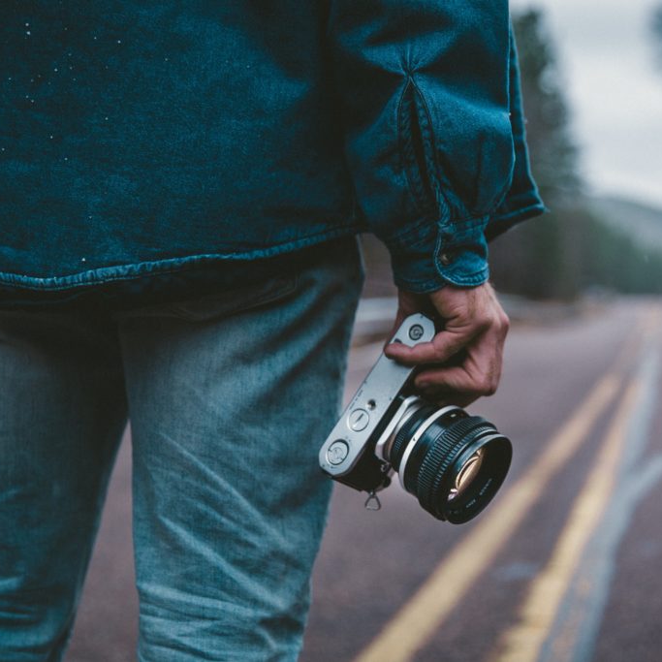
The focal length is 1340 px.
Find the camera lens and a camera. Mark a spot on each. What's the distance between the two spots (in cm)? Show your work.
Camera lens: pixel (450, 459), depth ≈ 95.0 cm
Camera: pixel (416, 441), depth ≈ 95.8 cm
Difference in the image plane ≈ 2.7 cm
Depth difference = 95.8 − 95.0 = 0.8 cm
Total distance = √(difference in the image plane² + depth difference²) = √(2.7² + 0.8²) = 2.8 cm
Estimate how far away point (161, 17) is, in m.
0.892
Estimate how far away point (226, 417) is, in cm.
92.8
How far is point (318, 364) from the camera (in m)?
0.970
